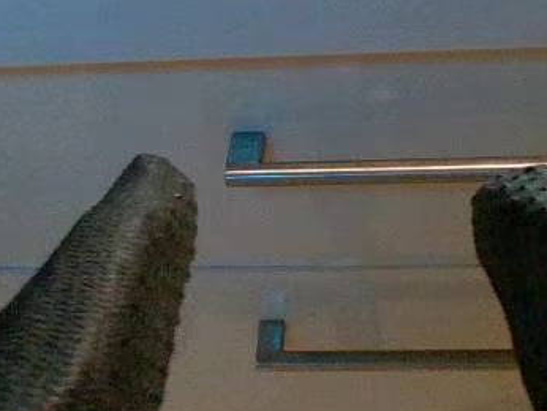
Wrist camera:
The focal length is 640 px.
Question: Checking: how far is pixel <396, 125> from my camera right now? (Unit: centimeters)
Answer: Somewhere near 26.3 cm.

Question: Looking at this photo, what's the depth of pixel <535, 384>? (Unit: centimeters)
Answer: Roughly 8.9 cm from the viewpoint.

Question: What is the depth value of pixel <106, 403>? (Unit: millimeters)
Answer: Maybe 66 mm.

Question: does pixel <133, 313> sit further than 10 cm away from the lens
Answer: no

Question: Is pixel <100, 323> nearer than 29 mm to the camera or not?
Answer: no

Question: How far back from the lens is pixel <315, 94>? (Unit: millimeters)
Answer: Depth: 257 mm.

